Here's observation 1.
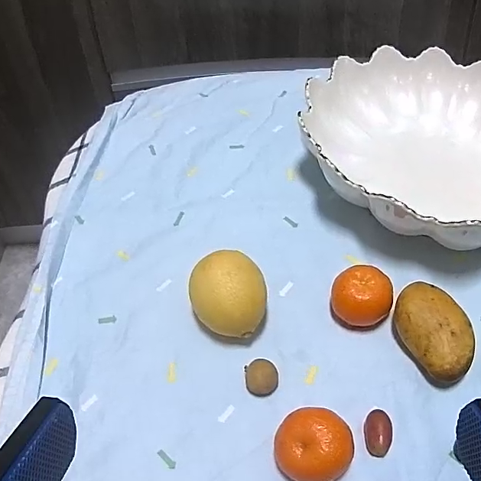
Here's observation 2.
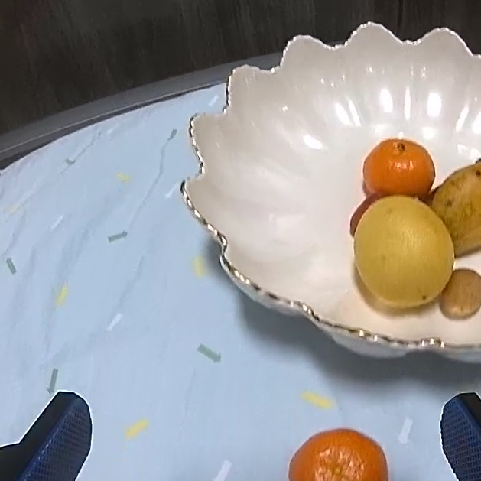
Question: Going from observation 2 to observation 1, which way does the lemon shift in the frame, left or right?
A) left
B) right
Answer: A)

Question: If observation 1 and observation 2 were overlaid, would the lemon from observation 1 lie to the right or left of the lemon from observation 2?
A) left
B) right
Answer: A)

